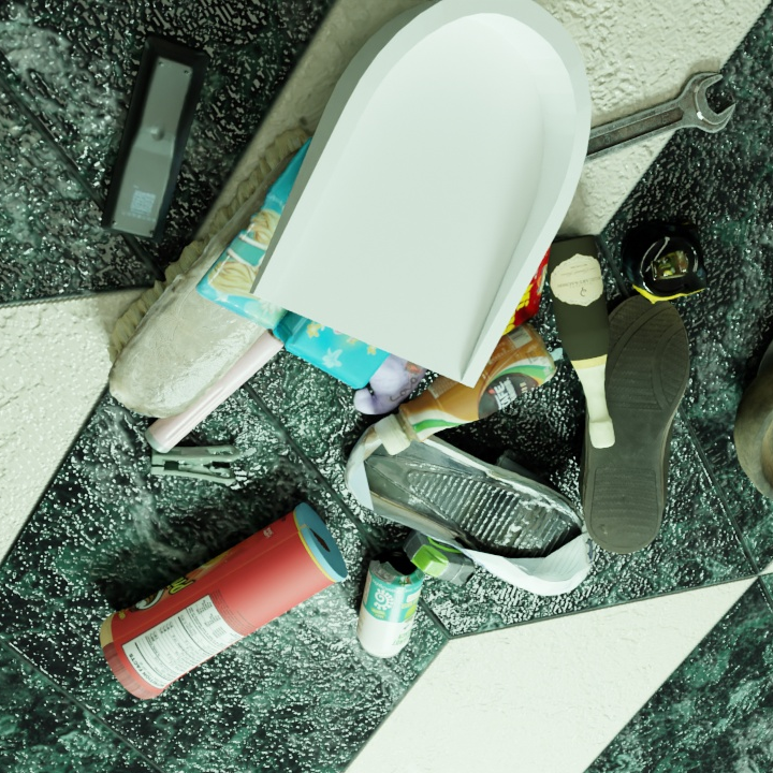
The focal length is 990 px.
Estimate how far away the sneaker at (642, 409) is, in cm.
93.5
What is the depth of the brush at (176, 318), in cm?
77.4
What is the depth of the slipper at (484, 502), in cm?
94.7
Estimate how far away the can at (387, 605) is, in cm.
98.4
